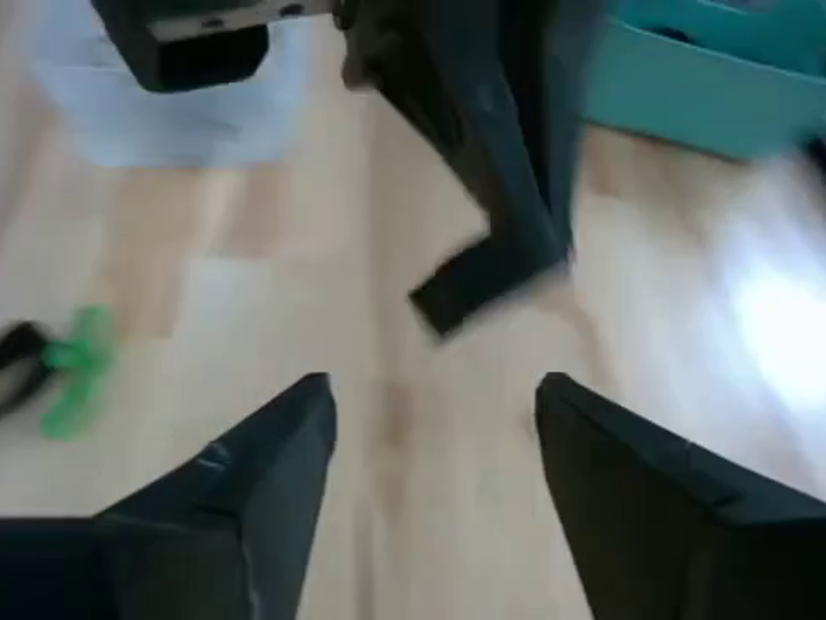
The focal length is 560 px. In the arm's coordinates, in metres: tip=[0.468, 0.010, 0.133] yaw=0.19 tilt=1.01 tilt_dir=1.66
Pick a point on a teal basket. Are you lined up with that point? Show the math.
Teal basket: pixel (725, 78)
Spot straight below the gripper: (361, 561)
Error right in the picture ≈ 0.213 m
Error up in the picture ≈ 0.278 m
Picture right, in the arm's axes = (cos(yaw), sin(yaw)) = (cos(0.19), sin(0.19)) = (0.982, 0.189)
Picture up, in the arm's axes = (-sin(yaw), cos(yaw)) = (-0.189, 0.982)
Move = error right * picture right + error up * picture up = 0.213 * (0.982, 0.189) + 0.278 * (-0.189, 0.982) = (0.157, 0.313) m
Target = tip + move = (0.468, 0.010) + (0.157, 0.313) = (0.625, 0.323) m
Length of the move = sqrt(0.157^2 + 0.313^2) = 0.350 m
Lined up (within 0.02 m)? 0.350 >= 0.02, so no
